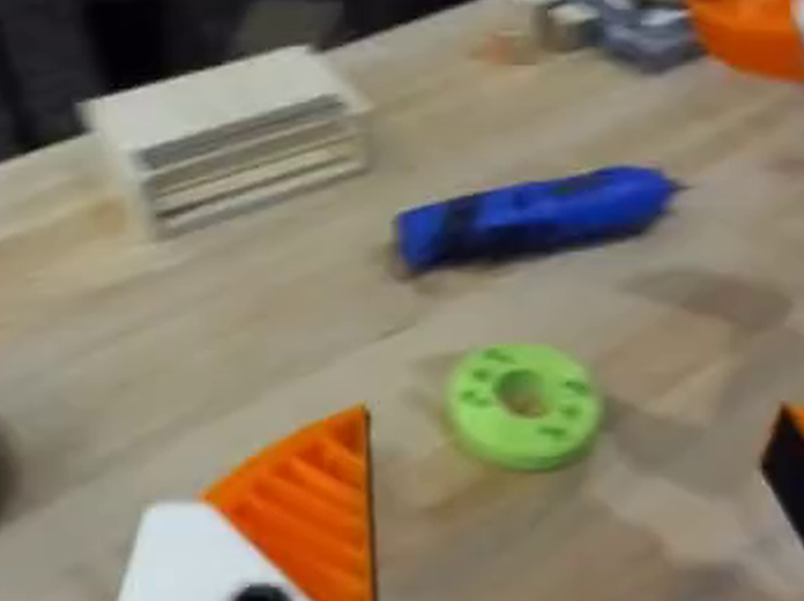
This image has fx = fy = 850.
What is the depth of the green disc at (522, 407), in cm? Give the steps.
Physical size ~ 8.9 cm
Opposite edges: (448, 407), (600, 407)
Size in pixels = 600 - 448 = 152 px
Distance = focal length * physical size / size in pixels = 850 * 8.9 / 152 = 49.8 cm
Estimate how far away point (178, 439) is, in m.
0.506
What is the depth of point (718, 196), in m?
0.657
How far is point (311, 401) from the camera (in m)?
0.525
